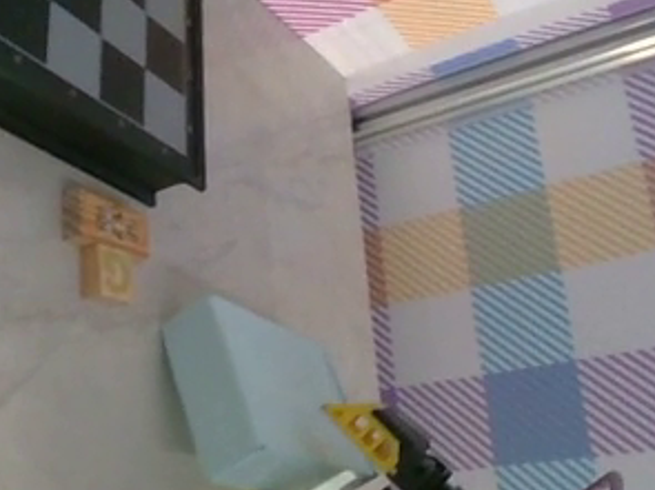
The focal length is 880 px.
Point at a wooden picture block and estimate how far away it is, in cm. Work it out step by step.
Pixel: (105, 278)
Endpoints: (107, 245), (107, 300)
Apparent span = 300 - 245 = 55 px
Real span: about 3.2 cm
Depth = focal length * real span / apparent span = 880 * 3.2 / 55 = 51.2 cm
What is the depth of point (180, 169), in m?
0.524
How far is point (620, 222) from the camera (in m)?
0.808
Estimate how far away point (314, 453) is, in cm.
53.1
